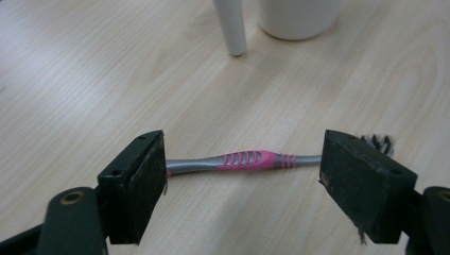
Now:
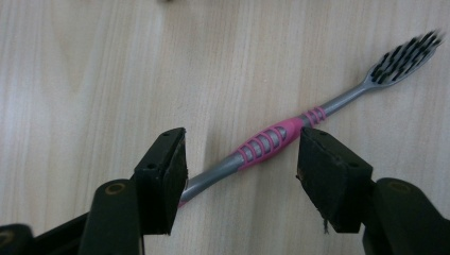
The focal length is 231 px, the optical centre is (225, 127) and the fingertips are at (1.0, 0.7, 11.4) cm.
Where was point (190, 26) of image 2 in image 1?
[239, 74]
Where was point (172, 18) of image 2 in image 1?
[231, 66]
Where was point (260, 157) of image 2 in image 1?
[236, 166]
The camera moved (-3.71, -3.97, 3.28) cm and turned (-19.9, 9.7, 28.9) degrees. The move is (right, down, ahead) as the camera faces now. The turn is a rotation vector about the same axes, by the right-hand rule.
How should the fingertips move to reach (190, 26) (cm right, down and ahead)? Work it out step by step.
Match in image 1: (239, 74)
Lens distortion: small
With the camera's turn undone = (239, 74) rotated by (19.9, -9.7, -28.9) degrees = (145, -9)
Parallax in x = 145 - 190 = -45 px
Pixels from centre = 145 - 225 = -80 px
Depth = (focal length * move right - pixels from centre * move ahead) / parallax = (231 * (-3.71) - (-80) * 3.28) / (-45) = (-857.01 - (-262.4)) / (-45) = -594.61 / (-45) = 13.2 cm
Right of the camera = (x - centre x) * depth / focal length = (190 - 225) * 13.2 / 231 = -2.0 cm
Down from the camera = (y - centre y) * depth / focal length = (26 - 127) * 13.2 / 231 = -5.8 cm
From the fingertips = (right, down, depth) - fingertips = (-2.0, -5.8, 13.2) - (1.0, 0.7, 11.4) = (-3.0, -6.5, 1.8) cm
If I closed now, would that point be between the fingertips? no
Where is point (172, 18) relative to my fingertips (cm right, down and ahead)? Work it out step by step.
Match in image 1: (231, 66)
Lens distortion: small
With the camera's turn undone = (231, 66) rotated by (19.9, -9.7, -28.9) degrees = (131, -15)
Parallax in x = 131 - 172 = -41 px
Pixels from centre = 131 - 225 = -94 px
Depth = (focal length * move right - pixels from centre * move ahead) / parallax = (231 * (-3.71) - (-94) * 3.28) / (-41) = (-857.01 - (-308.32)) / (-41) = -548.69 / (-41) = 13.4 cm
Right of the camera = (x - centre x) * depth / focal length = (172 - 225) * 13.4 / 231 = -3.1 cm
Down from the camera = (y - centre y) * depth / focal length = (18 - 127) * 13.4 / 231 = -6.3 cm
From the fingertips = (right, down, depth) - fingertips = (-3.1, -6.3, 13.4) - (1.0, 0.7, 11.4) = (-4.1, -7.0, 2.0) cm
If I closed now, would that point be between the fingertips? no
